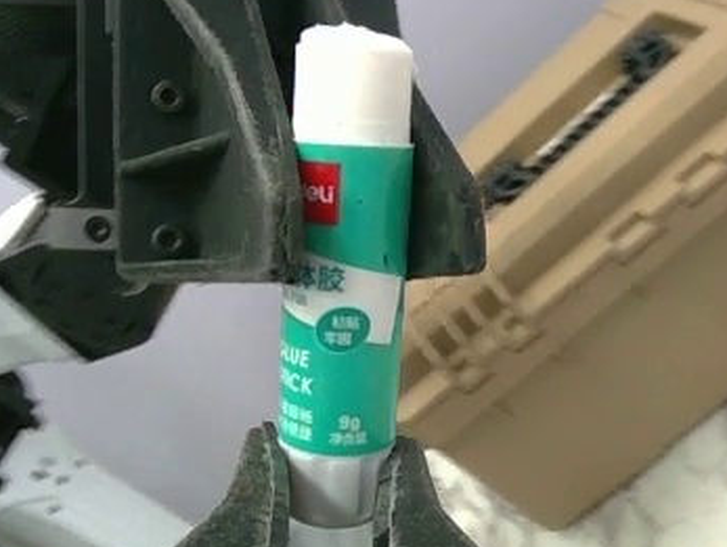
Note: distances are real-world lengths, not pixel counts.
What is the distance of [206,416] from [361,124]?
78.6 cm

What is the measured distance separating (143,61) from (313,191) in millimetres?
76

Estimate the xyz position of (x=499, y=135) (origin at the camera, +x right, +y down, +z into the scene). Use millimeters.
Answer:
(98, -98, 598)

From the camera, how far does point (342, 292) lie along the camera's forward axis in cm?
12.2

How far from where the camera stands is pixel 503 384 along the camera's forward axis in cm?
49.6

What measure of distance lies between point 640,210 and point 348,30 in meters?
0.384

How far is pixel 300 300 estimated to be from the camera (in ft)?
0.409

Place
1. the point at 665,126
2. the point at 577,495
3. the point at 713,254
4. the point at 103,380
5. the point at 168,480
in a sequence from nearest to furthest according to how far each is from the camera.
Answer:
the point at 665,126, the point at 713,254, the point at 577,495, the point at 103,380, the point at 168,480

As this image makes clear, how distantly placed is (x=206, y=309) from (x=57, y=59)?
22.74 inches

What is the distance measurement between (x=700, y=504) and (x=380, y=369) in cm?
47.7

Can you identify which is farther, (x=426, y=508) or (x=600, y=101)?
(x=600, y=101)

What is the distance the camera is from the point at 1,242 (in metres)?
0.334

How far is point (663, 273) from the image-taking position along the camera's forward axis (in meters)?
0.495

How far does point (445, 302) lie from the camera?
49.7cm

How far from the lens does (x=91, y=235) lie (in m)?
0.187

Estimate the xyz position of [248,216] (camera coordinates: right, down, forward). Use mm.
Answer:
(-19, -9, 136)

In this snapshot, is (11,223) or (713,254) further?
(713,254)

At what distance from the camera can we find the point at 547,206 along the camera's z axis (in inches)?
19.01

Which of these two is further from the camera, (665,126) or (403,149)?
(665,126)

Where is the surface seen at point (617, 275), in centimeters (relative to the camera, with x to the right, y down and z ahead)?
(14.7, 0.1, 47.4)

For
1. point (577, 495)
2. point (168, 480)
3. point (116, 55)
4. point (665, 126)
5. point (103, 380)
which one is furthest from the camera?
point (168, 480)

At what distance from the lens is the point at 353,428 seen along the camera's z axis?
126 mm

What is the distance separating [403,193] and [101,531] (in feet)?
1.545
